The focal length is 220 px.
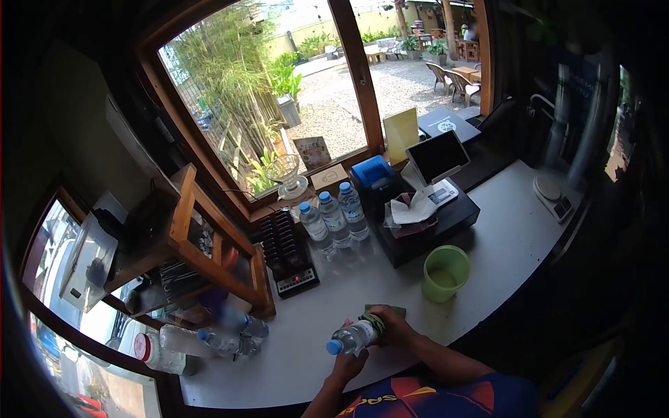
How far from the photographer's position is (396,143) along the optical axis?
0.745 meters

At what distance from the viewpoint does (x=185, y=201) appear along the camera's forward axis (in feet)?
1.412

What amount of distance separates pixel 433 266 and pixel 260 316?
57.6 cm

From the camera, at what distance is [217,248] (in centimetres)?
55.5

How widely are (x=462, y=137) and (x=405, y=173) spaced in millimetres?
406

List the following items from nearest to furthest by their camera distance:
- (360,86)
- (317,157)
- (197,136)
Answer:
(197,136) < (360,86) < (317,157)

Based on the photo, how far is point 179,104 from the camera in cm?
52.8

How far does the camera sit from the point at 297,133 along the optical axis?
4008 millimetres

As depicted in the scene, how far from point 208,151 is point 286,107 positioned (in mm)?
3575

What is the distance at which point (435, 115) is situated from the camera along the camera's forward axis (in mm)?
1038

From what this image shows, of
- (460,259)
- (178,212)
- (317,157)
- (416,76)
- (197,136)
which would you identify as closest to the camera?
(178,212)

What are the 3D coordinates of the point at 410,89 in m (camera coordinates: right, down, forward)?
(1.705, -2.472, 3.977)

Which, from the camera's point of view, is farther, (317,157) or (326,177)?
(317,157)

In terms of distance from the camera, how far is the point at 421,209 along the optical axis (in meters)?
0.581

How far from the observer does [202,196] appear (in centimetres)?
57.2

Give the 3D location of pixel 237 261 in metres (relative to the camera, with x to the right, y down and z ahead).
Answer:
(-0.320, 0.196, 0.657)

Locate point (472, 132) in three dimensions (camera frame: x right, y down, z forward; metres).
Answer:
(0.668, -0.340, 0.826)

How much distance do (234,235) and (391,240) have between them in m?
0.518

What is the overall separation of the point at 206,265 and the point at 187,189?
200 millimetres

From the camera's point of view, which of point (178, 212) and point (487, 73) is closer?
point (178, 212)

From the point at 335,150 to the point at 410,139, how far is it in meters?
2.528

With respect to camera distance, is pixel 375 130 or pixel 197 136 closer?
pixel 197 136

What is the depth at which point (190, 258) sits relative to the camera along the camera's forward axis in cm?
39.3
